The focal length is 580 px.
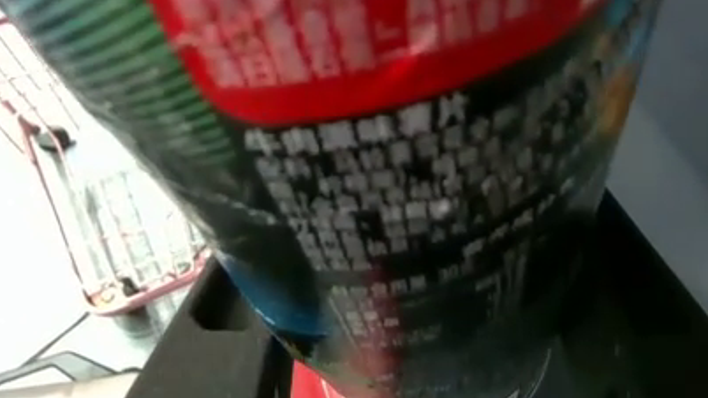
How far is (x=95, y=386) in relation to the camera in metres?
0.859

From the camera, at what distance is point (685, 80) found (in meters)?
0.252

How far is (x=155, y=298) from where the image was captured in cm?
111.1

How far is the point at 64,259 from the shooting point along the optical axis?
1.123m

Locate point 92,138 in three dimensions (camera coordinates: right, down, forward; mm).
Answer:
(-586, -138, 1308)

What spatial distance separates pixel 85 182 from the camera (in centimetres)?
125.4

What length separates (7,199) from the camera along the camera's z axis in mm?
1186

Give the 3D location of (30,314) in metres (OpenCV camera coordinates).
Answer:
(-0.585, 0.208, 1.069)

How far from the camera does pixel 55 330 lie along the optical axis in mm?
1050

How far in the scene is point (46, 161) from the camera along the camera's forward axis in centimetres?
125.4

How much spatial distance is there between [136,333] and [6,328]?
222 millimetres

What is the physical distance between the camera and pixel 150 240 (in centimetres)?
115.2

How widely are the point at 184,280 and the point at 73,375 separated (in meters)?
0.262

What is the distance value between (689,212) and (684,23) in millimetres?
114

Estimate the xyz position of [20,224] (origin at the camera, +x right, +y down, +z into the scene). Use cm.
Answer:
(-65.7, 4.9, 115.7)
